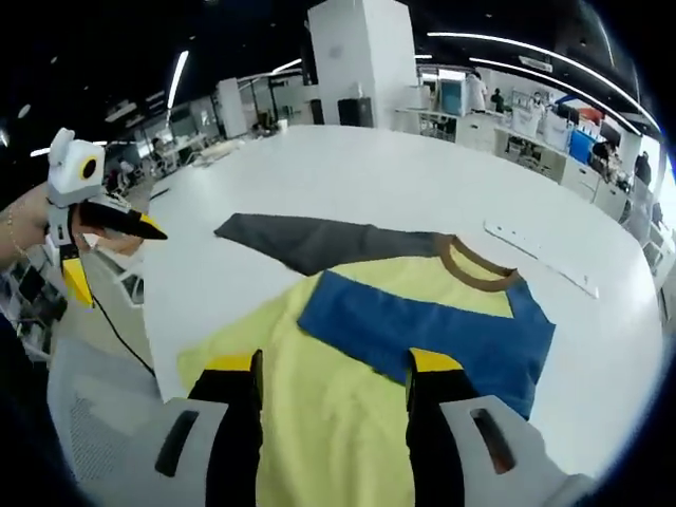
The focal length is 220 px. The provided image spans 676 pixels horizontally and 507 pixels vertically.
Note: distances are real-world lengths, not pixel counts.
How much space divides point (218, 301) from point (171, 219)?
479 millimetres

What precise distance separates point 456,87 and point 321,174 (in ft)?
6.51

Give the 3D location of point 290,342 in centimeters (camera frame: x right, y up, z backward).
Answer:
(-4.8, -10.0, -23.8)

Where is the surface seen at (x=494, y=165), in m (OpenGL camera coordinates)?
(0.573, 0.317, -0.595)

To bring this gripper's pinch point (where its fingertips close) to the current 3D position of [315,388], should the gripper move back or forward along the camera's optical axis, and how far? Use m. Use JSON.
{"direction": "forward", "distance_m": 0.070}

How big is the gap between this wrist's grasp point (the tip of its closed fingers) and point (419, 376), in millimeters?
57

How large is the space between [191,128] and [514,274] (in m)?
6.76

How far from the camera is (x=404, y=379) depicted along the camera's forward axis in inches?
7.52

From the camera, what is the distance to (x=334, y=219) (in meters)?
0.43

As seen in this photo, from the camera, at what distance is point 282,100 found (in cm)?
475.0

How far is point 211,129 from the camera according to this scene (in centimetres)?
478.4

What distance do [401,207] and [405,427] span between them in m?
0.38

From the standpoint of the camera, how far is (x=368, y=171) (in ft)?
1.95

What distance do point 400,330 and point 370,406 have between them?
0.09m

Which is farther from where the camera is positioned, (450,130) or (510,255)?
(450,130)

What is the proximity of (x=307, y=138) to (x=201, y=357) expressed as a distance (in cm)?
108.9

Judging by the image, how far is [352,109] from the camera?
2214 mm

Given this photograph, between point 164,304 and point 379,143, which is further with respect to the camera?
point 379,143

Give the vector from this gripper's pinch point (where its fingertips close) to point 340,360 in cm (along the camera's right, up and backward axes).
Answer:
(-0.3, -5.7, -9.2)

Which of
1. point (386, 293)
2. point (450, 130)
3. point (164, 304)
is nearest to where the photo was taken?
point (386, 293)

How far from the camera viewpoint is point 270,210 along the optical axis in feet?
1.61

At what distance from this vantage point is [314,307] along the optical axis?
26.9 cm

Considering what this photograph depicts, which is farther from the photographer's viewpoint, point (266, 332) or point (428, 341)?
point (266, 332)

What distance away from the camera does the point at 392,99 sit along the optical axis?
2.28m

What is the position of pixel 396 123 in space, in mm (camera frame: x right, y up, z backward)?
(834, 1733, -2502)

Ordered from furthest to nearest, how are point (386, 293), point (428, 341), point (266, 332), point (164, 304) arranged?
point (164, 304) > point (386, 293) > point (266, 332) > point (428, 341)

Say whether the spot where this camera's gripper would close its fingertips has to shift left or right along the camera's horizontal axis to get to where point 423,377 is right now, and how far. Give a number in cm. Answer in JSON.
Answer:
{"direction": "right", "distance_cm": 2.5}
